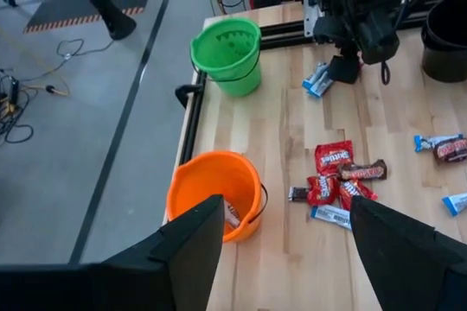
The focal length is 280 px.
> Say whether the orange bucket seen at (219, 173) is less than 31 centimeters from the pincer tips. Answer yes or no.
No
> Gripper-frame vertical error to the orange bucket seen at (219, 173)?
Down: 15.9 centimeters
